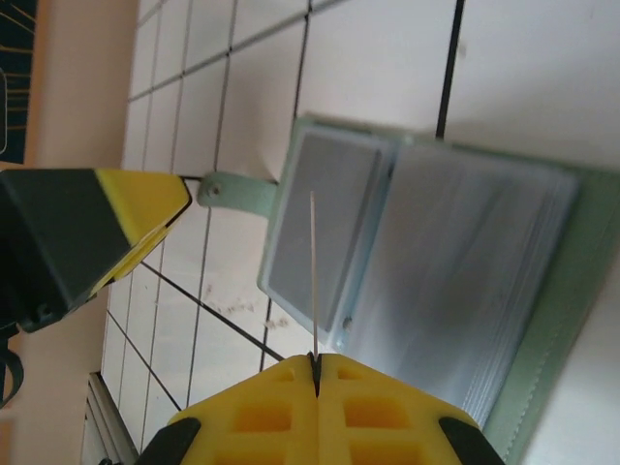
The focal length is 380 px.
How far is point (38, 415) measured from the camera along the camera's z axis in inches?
23.09

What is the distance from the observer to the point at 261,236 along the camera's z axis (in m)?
0.25

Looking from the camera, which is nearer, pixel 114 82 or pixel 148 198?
pixel 148 198

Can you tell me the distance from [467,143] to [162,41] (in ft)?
1.35

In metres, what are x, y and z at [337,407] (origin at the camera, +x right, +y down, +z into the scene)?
(0.005, 0.030, 0.066)

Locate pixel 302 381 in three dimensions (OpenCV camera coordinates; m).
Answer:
(-0.001, 0.029, 0.077)

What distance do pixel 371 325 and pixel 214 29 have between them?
0.29 meters

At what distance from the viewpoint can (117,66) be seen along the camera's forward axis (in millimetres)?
578

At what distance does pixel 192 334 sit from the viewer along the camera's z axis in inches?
12.65

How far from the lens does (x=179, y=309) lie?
34.5 cm

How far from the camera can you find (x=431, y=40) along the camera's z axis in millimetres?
155

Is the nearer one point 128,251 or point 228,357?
point 128,251

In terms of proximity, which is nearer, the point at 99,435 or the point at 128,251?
the point at 128,251

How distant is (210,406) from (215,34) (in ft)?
1.08

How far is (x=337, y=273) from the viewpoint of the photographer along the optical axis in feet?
0.56

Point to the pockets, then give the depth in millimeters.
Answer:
[334,213], 177 millimeters

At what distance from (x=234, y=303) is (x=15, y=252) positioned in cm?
13.7

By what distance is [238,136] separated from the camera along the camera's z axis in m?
0.28
